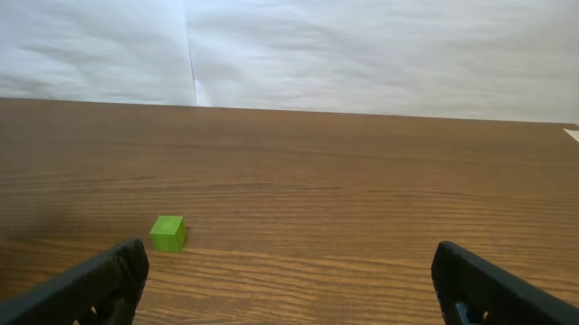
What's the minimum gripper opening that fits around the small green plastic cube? The width of the small green plastic cube is 3.5 cm.
